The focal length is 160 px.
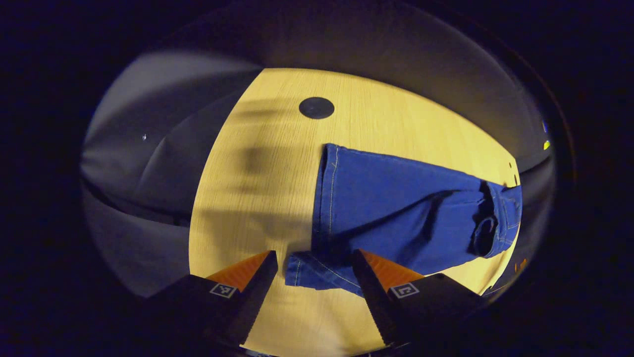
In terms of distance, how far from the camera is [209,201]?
17.7 centimetres

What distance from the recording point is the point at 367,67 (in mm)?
209

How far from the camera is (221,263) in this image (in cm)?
15.7

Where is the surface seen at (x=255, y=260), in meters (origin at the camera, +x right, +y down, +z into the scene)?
(-0.052, 0.076, 0.113)

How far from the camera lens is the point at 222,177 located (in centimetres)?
18.6

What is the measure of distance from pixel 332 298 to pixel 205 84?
0.469 meters

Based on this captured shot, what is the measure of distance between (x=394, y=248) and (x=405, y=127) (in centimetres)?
21.4

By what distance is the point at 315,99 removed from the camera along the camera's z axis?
8.81 inches

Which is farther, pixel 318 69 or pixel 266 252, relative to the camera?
pixel 318 69

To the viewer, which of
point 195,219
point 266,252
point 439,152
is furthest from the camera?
point 439,152

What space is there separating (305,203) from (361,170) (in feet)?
0.272

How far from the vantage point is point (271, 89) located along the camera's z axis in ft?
0.742

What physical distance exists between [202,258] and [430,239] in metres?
0.323

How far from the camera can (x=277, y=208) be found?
0.594ft

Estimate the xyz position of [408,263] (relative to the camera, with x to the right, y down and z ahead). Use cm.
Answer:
(12.0, 12.0, 15.5)

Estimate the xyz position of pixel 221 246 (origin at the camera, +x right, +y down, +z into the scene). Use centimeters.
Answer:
(-12.4, 9.6, 16.3)

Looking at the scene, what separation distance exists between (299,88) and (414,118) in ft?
0.704

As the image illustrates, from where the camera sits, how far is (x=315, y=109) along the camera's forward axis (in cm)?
21.9

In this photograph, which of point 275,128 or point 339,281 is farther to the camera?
point 275,128

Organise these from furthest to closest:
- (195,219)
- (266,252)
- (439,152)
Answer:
1. (439,152)
2. (195,219)
3. (266,252)

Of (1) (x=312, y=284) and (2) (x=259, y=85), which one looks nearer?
(1) (x=312, y=284)

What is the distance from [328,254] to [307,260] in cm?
2.5

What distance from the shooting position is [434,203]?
182 millimetres
